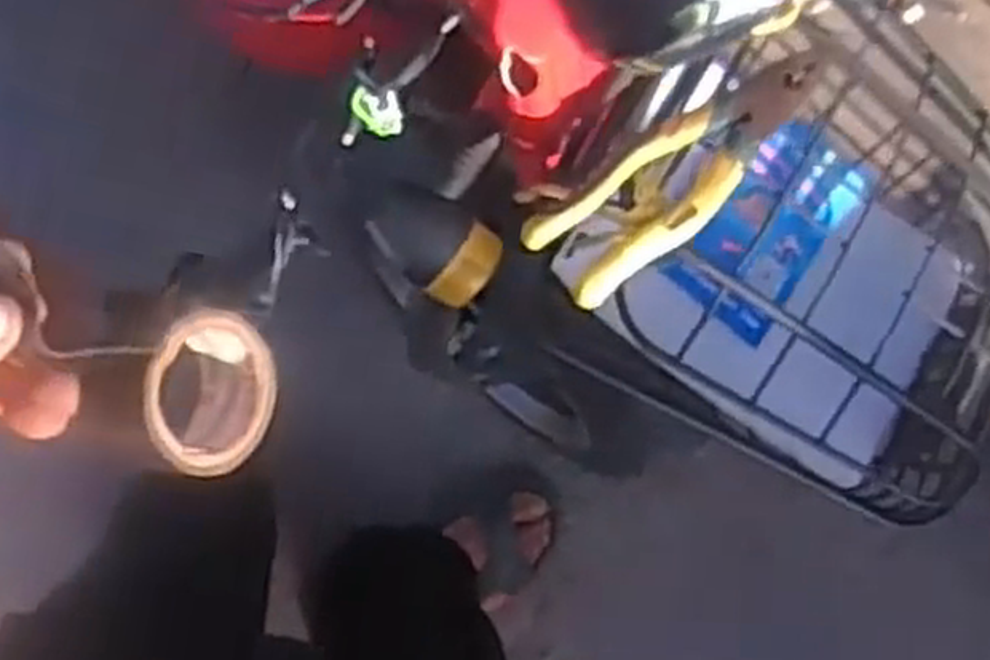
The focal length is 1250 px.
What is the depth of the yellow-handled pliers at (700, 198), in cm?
61.8
